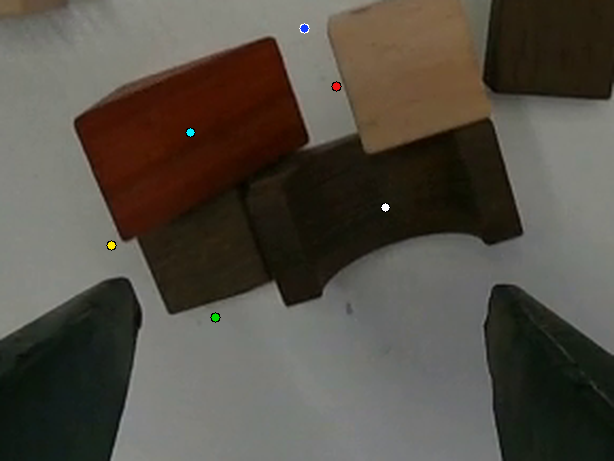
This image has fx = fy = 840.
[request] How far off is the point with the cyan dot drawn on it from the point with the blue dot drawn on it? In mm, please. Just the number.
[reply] 41
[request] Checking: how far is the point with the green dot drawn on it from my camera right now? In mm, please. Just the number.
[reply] 236
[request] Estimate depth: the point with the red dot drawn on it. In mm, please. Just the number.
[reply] 213
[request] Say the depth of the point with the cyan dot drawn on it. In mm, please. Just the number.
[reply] 195
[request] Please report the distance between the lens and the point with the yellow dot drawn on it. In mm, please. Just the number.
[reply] 230
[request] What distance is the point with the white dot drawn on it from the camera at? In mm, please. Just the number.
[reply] 212
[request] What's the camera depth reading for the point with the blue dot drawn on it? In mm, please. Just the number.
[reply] 208
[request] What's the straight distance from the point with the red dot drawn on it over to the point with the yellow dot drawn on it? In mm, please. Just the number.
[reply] 76
